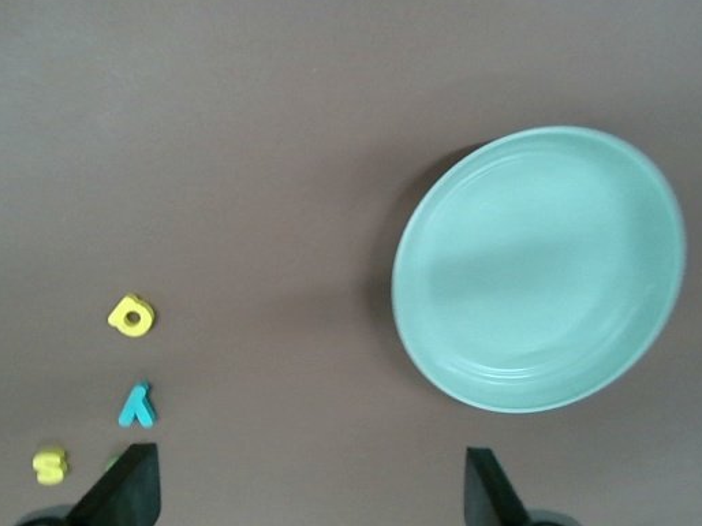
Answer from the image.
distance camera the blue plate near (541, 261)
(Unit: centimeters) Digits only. 36.8
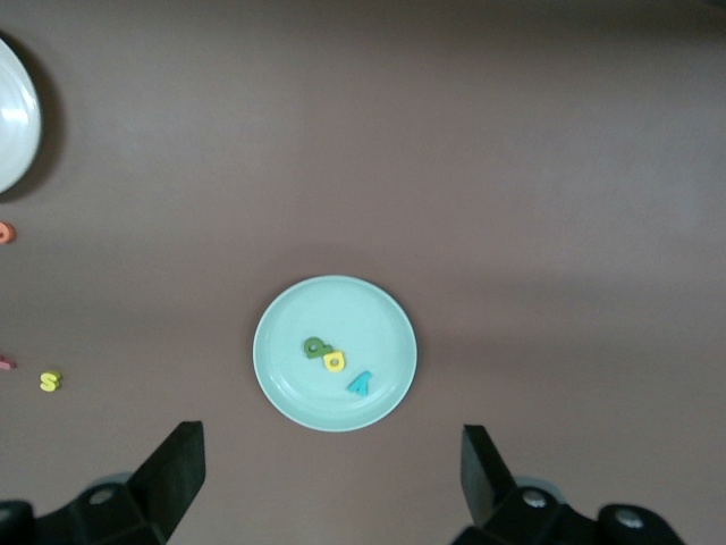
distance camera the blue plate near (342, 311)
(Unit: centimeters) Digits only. 54.5
